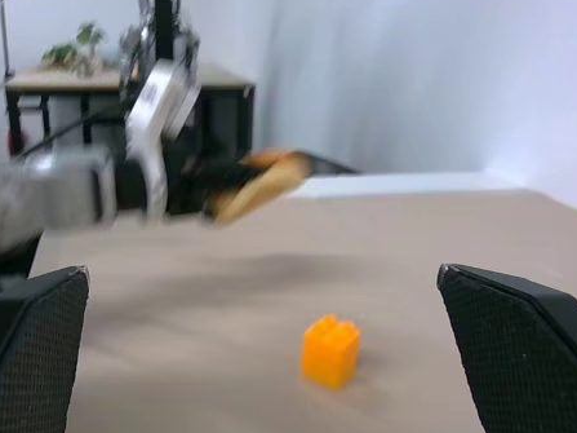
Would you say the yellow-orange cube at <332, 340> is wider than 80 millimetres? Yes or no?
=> No
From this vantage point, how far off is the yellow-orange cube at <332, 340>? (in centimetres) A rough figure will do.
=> 36 centimetres
